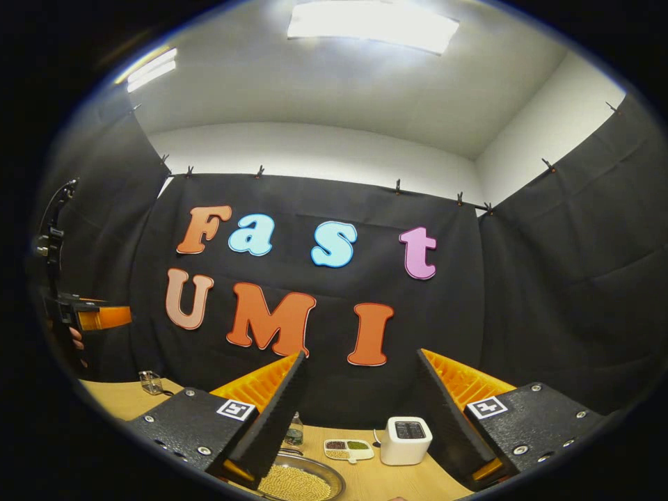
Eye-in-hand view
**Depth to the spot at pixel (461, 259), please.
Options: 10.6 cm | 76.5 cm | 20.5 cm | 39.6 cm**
76.5 cm

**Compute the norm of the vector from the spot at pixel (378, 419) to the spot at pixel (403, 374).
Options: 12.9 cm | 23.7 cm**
23.7 cm

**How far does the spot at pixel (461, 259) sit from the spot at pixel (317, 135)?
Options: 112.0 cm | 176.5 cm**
176.5 cm

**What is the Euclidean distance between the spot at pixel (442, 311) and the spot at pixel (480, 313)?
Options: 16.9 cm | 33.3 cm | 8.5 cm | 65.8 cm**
16.9 cm

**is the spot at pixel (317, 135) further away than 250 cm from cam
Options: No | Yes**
No

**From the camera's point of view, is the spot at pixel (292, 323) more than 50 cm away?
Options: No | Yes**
Yes

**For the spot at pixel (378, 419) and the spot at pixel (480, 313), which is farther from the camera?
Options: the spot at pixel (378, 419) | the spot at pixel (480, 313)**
the spot at pixel (480, 313)

